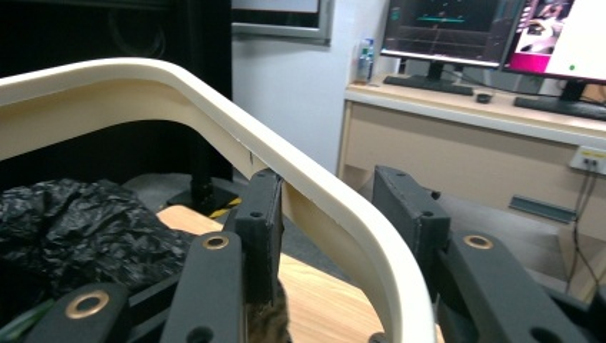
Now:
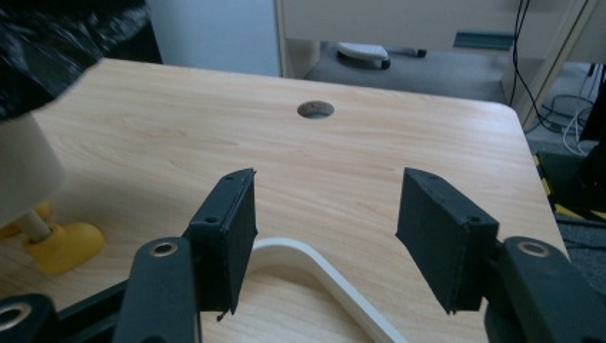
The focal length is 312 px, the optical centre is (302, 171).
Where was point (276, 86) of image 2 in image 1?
[349, 298]
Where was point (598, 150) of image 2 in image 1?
out of view
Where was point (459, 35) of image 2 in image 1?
[515, 199]
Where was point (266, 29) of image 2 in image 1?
[329, 153]
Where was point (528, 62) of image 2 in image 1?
[589, 239]
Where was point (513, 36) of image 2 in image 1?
[573, 213]
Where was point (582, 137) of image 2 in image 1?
out of view
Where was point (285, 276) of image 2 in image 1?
out of view
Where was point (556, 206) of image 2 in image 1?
out of view
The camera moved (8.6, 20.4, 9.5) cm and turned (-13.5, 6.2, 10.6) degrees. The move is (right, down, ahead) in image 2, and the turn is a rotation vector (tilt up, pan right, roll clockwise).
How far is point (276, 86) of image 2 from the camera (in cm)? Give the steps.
Same point in image 1: (349, 298)
Lens distortion: small
Without the rotation = (349, 298) rotated by (13.5, -6.2, -10.6) degrees = (328, 211)
Disparity in y = 211 − 86 = 125 px
Pixels from centre = 211 − 171 = 40 px
Depth = (focal length × move down − pixels from centre × move ahead) ÷ disparity = (312 × 20.4 − 40 × 9.5) ÷ 125 = (6364.8 − 380) ÷ 125 = 5984.8 ÷ 125 = 47.9 cm
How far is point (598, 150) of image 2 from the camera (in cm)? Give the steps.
Same point in image 1: out of view, so can't triangulate
Depth ≈ 104.4 cm
